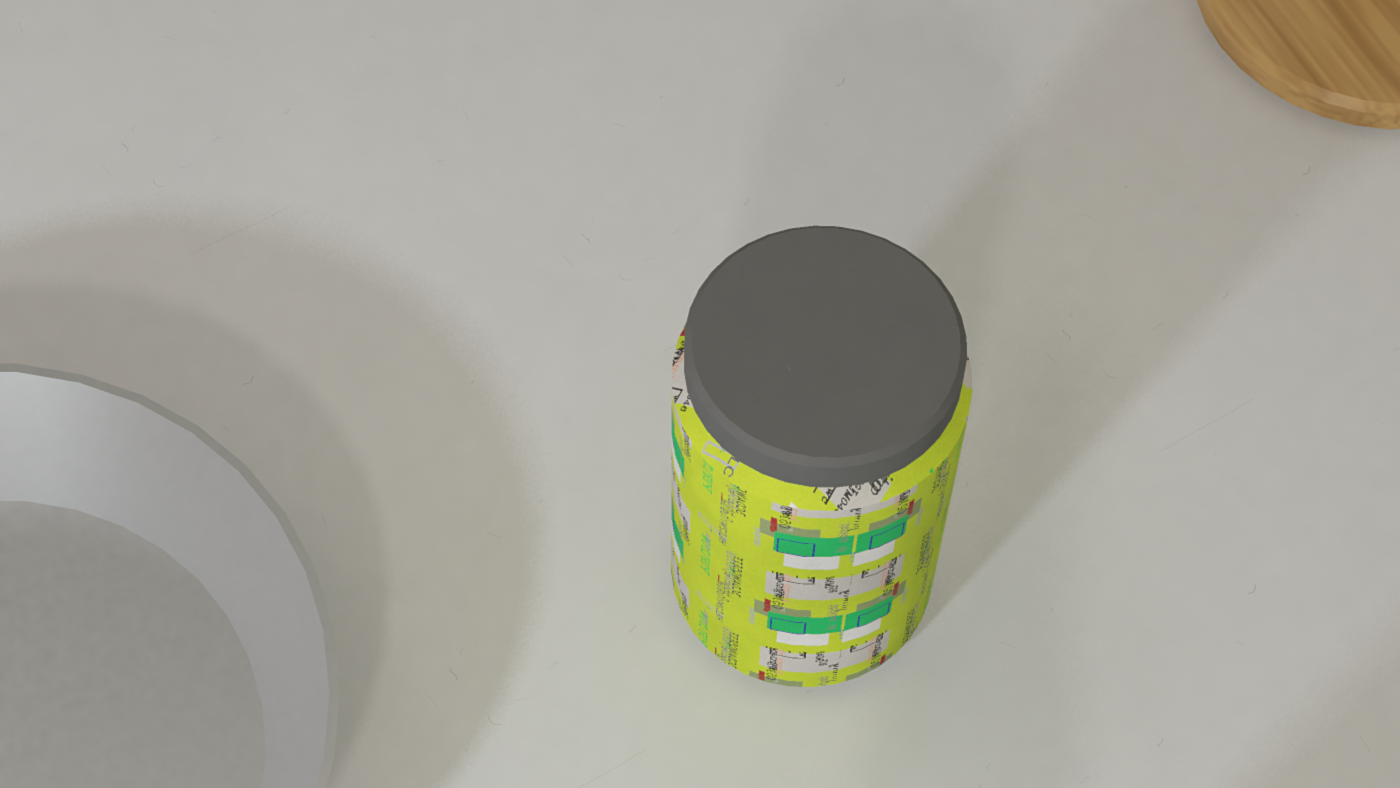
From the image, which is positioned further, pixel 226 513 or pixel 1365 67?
pixel 1365 67

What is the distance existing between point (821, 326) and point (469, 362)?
194 millimetres

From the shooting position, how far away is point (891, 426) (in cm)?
64.7

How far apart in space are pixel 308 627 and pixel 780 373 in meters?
0.174

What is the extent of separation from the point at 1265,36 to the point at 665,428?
26.2 cm

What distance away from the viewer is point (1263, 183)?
86.2cm

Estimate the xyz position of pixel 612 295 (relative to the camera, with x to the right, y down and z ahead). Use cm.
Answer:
(-3.0, -3.3, 83.6)

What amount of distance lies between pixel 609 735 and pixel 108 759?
15.2 centimetres

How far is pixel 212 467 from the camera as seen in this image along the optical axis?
29.76 inches

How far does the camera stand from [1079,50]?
0.891 m

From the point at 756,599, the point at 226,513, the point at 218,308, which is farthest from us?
the point at 218,308

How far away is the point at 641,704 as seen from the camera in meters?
0.761

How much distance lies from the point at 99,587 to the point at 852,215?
28.2 centimetres

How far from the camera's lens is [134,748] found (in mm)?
748

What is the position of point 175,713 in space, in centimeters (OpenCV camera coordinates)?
(-16.0, 9.8, 75.4)

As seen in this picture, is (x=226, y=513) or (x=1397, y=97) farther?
(x=1397, y=97)

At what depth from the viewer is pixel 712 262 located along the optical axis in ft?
2.767

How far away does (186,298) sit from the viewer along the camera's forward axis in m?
0.834

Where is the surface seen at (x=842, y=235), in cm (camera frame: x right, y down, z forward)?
(3.9, -4.3, 67.7)

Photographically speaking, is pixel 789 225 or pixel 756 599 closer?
pixel 756 599

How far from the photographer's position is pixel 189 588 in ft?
2.543

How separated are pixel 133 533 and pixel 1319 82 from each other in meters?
0.435

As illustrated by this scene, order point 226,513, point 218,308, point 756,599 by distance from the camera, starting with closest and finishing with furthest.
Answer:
point 756,599 → point 226,513 → point 218,308
